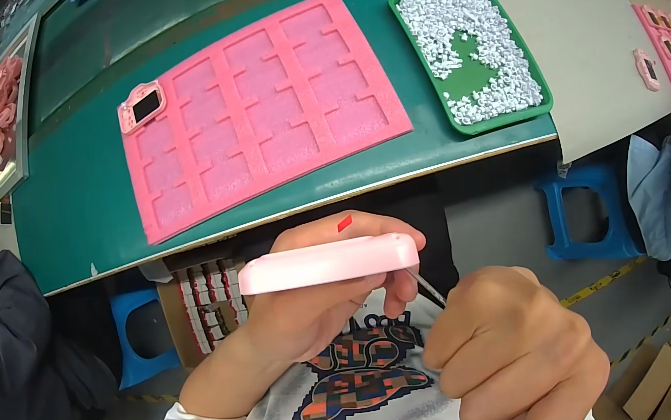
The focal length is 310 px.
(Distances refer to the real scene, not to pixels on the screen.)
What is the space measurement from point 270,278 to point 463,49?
38.4cm

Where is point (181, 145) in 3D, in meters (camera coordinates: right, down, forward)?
(-0.203, -0.089, 0.374)

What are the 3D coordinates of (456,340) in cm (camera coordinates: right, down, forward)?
(5.3, 5.5, 12.0)

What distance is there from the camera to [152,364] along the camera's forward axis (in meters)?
0.845

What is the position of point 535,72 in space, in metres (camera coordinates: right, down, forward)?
(0.271, -0.186, 0.328)

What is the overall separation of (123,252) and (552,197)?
4.108 feet

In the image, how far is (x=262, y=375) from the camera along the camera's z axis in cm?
22.9

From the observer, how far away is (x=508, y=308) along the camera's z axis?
107 millimetres

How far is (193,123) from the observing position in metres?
0.374

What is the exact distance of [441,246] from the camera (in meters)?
0.573

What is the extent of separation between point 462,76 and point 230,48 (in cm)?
30.8

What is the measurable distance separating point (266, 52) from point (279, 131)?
0.115 meters

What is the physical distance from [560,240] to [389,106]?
1002 millimetres

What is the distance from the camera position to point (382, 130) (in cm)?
35.4

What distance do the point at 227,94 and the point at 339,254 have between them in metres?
0.324

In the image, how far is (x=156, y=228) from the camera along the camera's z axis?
0.371 metres

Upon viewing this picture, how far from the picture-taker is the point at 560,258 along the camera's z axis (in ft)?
3.254

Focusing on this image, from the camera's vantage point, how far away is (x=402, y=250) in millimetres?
132
